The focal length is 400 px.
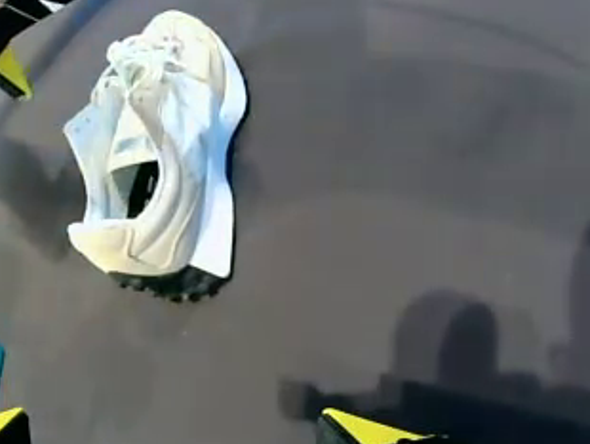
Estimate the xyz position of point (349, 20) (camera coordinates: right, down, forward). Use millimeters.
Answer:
(61, -184, 339)

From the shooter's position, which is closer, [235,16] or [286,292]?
[286,292]

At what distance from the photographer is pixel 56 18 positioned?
2.121 ft

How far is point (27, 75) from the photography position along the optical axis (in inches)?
24.52

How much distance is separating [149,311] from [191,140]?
16.0 centimetres

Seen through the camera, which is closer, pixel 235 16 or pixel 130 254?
pixel 130 254

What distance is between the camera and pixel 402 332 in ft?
0.830

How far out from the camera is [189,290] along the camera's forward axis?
30.6cm

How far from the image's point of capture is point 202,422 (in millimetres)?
286

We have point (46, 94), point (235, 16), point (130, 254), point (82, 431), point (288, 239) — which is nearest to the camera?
point (130, 254)

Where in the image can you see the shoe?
(162,162)

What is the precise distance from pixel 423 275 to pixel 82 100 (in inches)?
19.15

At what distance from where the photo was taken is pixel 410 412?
0.768ft

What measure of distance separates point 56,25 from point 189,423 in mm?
760

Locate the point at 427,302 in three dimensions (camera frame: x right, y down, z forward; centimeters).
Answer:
(8.9, 4.9, 25.3)

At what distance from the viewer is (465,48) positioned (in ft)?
0.942

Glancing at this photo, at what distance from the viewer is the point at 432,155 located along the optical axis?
278 mm

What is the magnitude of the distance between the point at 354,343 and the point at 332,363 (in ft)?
0.068
